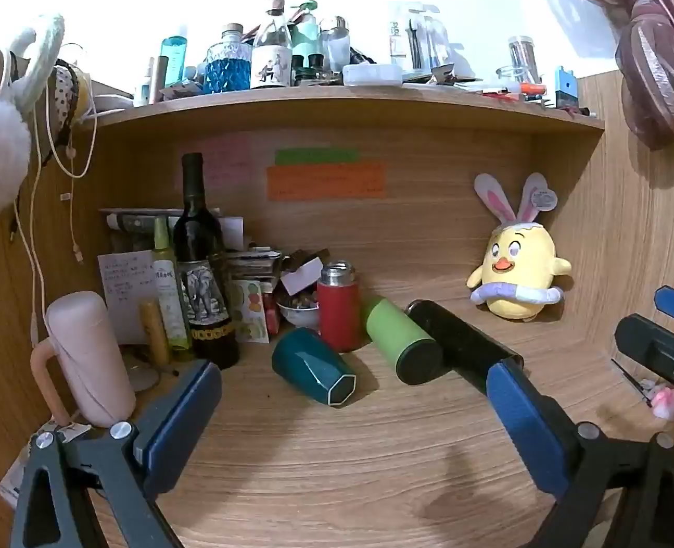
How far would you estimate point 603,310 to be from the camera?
0.382m

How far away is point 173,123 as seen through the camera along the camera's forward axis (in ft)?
1.184

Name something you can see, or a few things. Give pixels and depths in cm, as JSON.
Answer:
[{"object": "upright red steel flask", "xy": [339, 307], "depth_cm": 44.6}, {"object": "wood-grain desk", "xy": [334, 481], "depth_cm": 24.8}]

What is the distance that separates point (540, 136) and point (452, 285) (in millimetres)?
366

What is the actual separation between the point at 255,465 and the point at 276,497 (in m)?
0.045

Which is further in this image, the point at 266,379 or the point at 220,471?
the point at 266,379

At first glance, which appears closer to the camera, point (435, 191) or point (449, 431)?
point (449, 431)

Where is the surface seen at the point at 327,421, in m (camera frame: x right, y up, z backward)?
(-0.012, -0.164, -0.330)

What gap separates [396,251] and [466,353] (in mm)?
282

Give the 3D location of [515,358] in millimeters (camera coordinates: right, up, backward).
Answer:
(207, -99, -322)

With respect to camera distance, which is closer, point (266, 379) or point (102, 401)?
point (102, 401)

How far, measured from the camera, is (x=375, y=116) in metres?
0.421

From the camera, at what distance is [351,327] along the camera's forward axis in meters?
0.460

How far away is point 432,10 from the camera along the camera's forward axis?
42.2 cm

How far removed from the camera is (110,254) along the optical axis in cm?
38.4

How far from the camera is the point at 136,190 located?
1.648ft

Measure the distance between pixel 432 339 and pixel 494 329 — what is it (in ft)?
0.674

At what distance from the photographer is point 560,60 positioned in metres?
0.423
